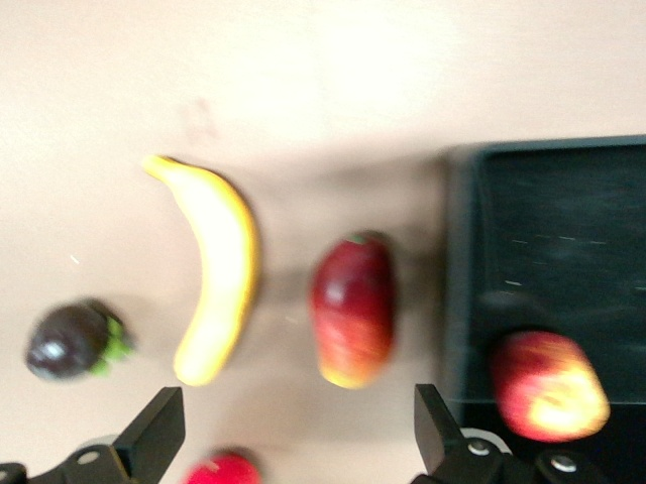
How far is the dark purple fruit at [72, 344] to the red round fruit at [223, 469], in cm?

17.1 cm.

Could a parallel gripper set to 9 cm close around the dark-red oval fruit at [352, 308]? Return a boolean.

True

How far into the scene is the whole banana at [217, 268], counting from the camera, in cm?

29.4 cm.

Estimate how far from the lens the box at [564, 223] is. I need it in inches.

11.2 in.

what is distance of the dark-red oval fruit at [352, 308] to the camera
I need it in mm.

259 mm.

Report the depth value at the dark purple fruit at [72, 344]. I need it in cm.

30.3 cm.

